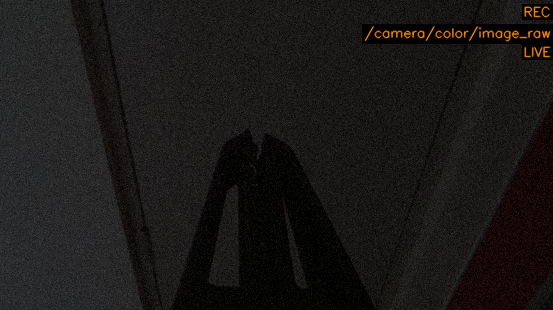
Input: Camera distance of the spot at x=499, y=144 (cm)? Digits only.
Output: 73.6
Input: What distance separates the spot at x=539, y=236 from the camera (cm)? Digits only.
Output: 70.3
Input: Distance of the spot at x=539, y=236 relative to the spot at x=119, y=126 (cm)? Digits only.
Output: 64.5
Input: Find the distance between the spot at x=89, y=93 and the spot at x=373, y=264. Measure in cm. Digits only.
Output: 64.8
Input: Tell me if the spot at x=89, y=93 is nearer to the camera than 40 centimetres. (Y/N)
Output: N.
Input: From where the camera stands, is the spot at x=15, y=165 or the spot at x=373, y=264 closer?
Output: spot at x=15, y=165
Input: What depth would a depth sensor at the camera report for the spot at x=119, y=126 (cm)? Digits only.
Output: 72.4
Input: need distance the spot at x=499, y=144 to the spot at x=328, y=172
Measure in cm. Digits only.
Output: 25.7
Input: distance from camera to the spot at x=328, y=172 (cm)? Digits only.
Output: 80.5
